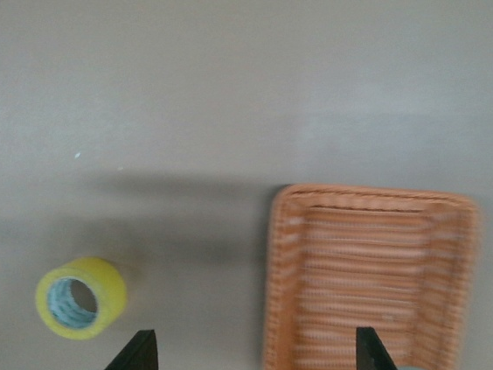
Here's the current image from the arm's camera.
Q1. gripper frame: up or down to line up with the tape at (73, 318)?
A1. down

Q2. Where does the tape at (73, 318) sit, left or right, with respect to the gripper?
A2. left

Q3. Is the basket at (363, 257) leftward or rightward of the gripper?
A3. right

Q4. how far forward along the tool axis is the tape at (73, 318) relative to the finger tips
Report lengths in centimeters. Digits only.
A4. 30.8

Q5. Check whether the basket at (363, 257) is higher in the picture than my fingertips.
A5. yes

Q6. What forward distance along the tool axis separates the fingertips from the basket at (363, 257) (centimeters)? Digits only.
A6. 29.9

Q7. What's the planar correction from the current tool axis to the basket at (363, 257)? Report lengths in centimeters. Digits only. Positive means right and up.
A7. 12.9, -3.9

